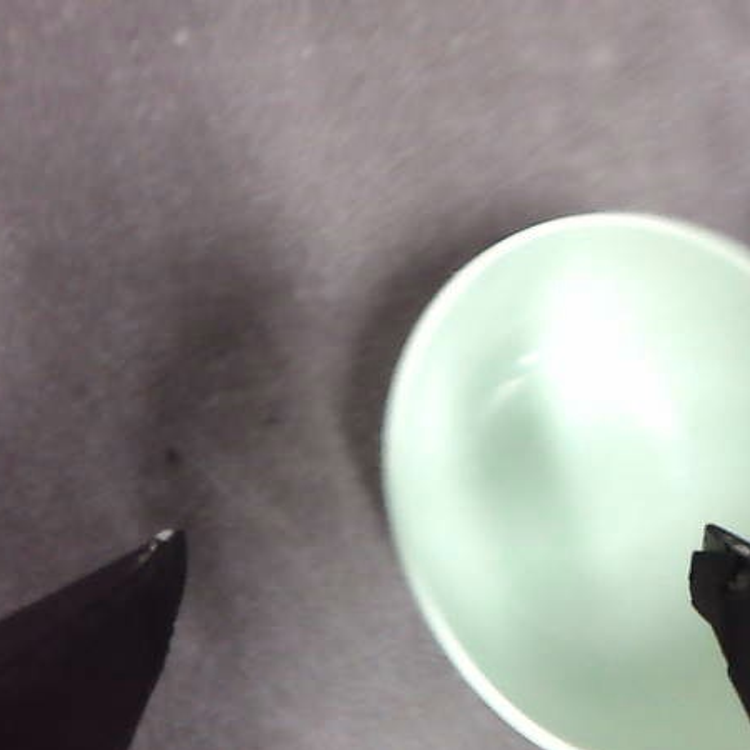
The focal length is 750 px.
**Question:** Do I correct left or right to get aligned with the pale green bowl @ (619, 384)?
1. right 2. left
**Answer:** 1. right

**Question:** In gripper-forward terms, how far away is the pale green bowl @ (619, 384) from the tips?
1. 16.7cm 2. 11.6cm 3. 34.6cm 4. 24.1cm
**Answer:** 2. 11.6cm

